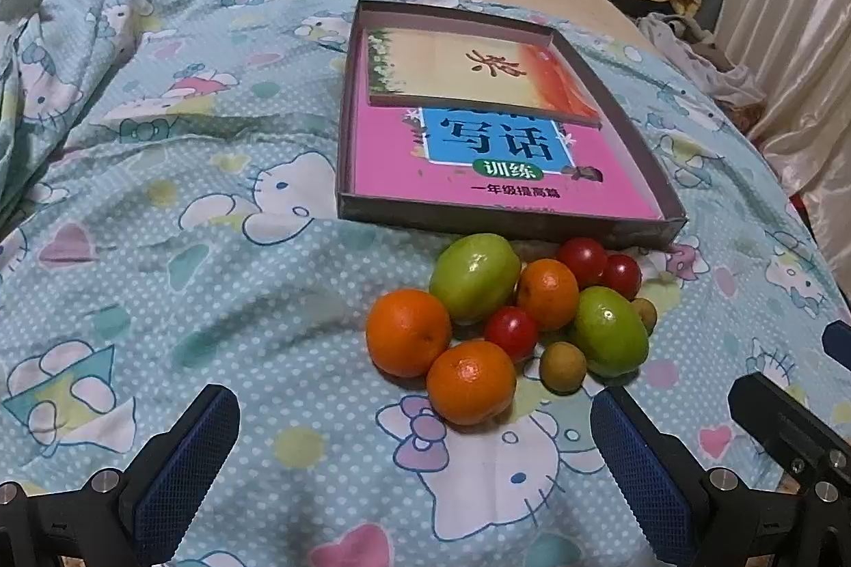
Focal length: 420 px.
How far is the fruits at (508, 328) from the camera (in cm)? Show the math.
Physical span ~ 2.8 cm
Edge pixels: (492, 315), (534, 349)
Apparent span = sqrt((534 - 492)**2 + (349 - 315)**2) = 54 px
Depth = focal length * physical span / apparent span = 420 * 2.8 / 54 = 21.8 cm
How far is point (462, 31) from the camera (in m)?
0.399
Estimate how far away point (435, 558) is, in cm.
14.7
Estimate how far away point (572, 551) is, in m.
0.156
